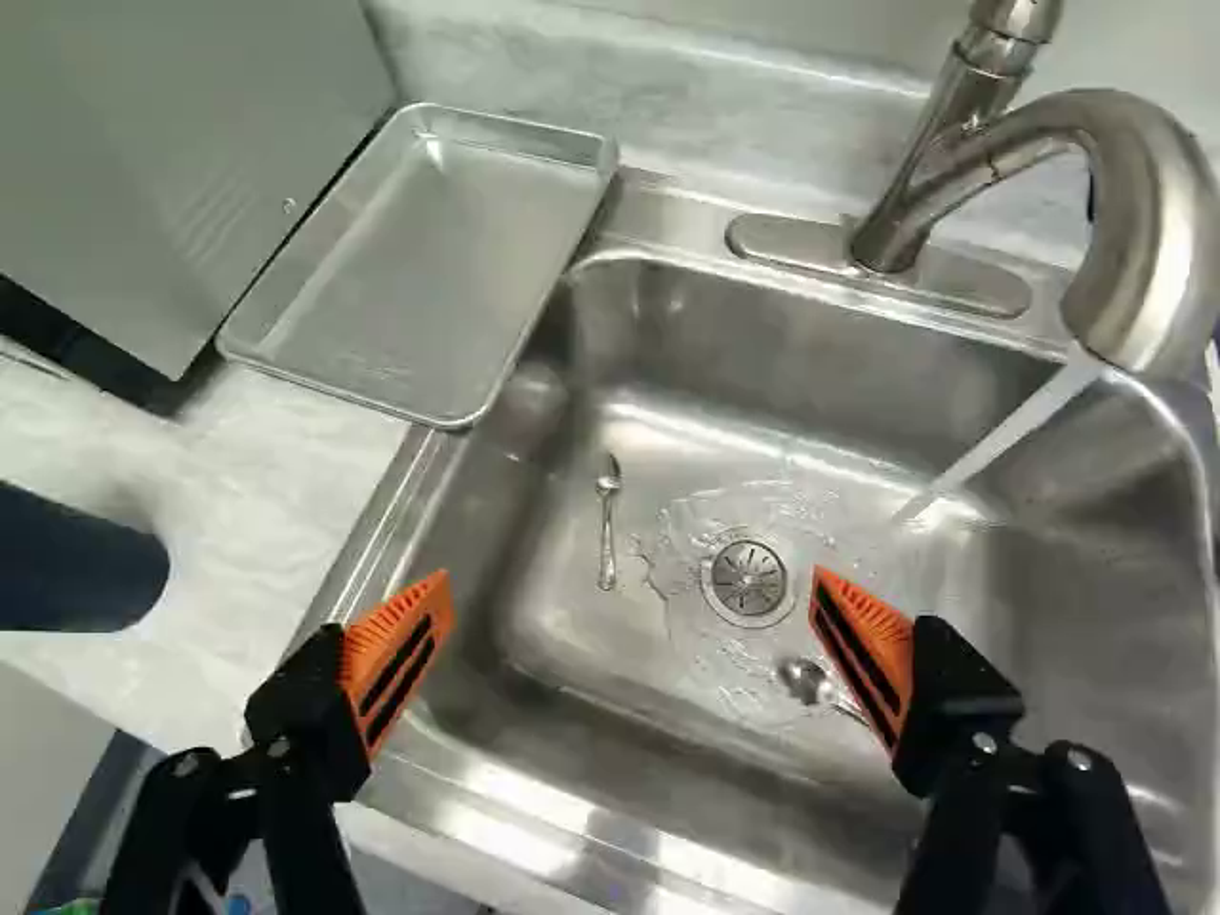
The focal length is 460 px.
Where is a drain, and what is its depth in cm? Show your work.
Location: (748, 586)
Opposite edges: (710, 578), (786, 578)
Apparent size = 786 - 710 = 76 px
Physical size ≈ 8.5 cm
Depth = focal length × physical size / apparent size = 460 × 8.5 / 76 = 51.4 cm
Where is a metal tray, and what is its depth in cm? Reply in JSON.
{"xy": [401, 304], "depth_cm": 38.8}
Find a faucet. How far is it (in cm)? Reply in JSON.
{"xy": [1140, 300], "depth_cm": 16.0}
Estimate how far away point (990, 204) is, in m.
0.397
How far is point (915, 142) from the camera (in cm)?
30.4
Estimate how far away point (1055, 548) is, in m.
0.435
